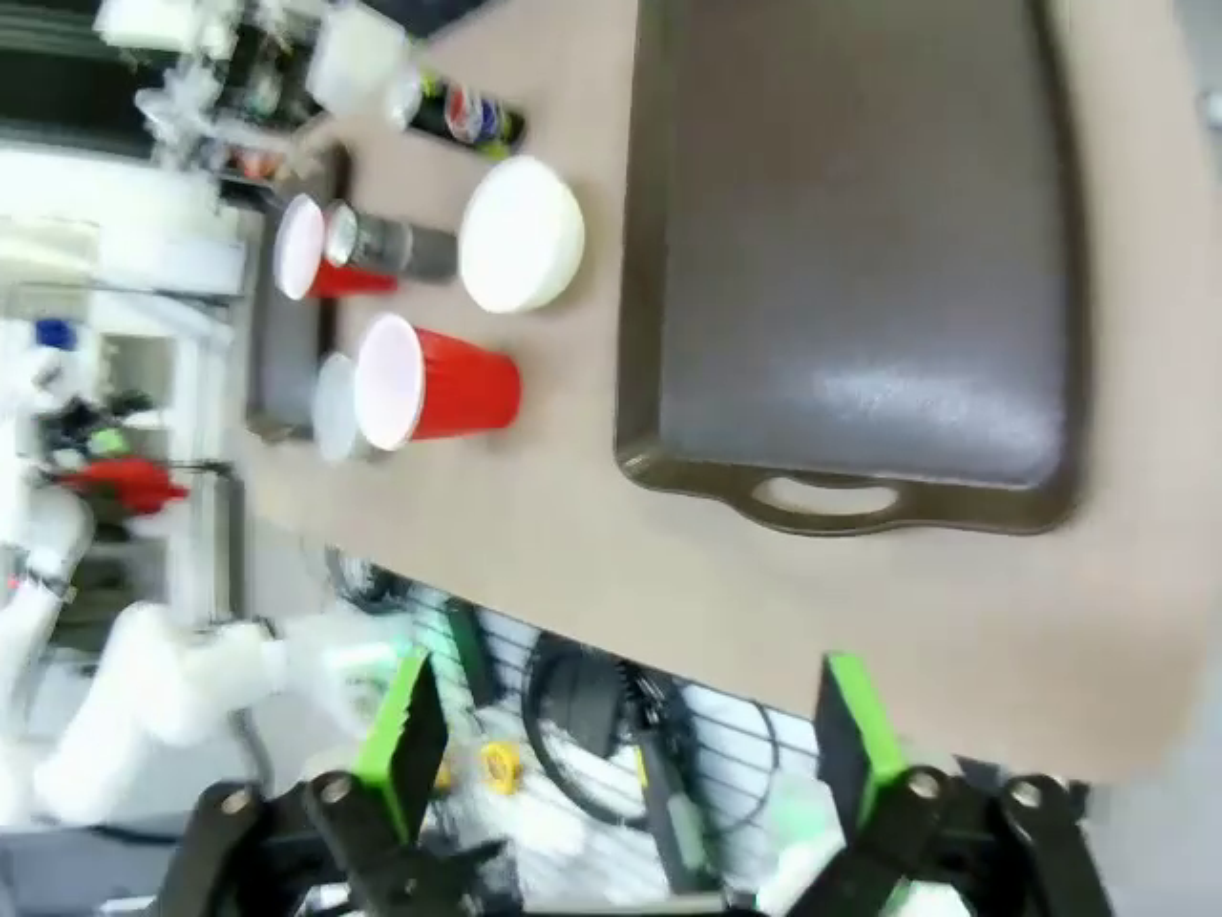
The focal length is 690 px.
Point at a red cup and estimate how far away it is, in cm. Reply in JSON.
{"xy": [426, 383], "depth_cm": 46.9}
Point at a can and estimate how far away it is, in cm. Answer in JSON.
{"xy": [367, 243], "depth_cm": 53.3}
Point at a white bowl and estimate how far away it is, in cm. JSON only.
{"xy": [524, 224], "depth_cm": 48.2}
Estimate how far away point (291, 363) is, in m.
0.875
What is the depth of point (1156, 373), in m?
0.254
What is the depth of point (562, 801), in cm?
74.5
